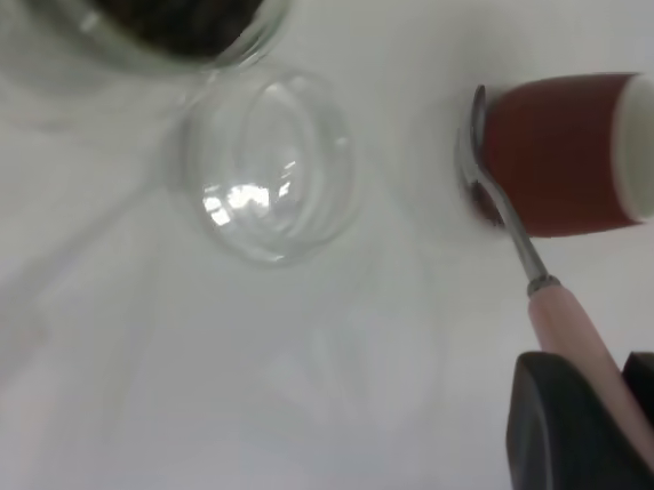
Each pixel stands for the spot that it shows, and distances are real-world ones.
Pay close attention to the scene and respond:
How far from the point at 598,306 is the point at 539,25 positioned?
0.216 m

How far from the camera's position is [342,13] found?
13.77 inches

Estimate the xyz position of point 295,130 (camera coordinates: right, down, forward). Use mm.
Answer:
(-15, -54, 327)

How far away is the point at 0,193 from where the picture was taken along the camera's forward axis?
0.237 m

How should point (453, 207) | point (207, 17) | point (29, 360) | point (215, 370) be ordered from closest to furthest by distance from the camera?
point (207, 17) < point (29, 360) < point (215, 370) < point (453, 207)

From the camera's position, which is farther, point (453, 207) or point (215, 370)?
point (453, 207)

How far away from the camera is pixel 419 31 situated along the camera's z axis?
0.392 metres

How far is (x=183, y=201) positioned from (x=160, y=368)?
6.8 cm

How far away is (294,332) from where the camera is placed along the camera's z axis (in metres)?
0.328

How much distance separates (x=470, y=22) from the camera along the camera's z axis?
16.80 inches

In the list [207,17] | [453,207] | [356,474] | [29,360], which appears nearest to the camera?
[207,17]

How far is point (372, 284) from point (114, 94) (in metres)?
0.164

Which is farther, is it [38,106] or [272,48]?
[272,48]

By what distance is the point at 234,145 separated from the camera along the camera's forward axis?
0.994 feet

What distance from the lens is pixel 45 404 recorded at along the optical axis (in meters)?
0.248

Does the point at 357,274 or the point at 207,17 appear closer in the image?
the point at 207,17

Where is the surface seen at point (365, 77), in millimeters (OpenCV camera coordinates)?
(20, -87, 361)

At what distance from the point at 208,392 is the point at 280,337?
44mm

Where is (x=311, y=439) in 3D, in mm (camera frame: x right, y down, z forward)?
(-7, 93, 335)

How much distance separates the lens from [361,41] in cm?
35.9

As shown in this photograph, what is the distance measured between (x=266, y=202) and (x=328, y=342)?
3.06 inches

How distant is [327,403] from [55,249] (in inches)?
6.07

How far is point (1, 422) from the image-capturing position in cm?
23.8
